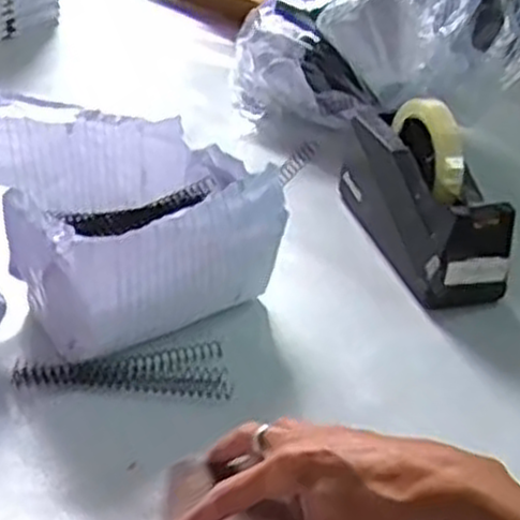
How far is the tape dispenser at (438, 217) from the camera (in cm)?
75.2
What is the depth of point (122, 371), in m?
0.598
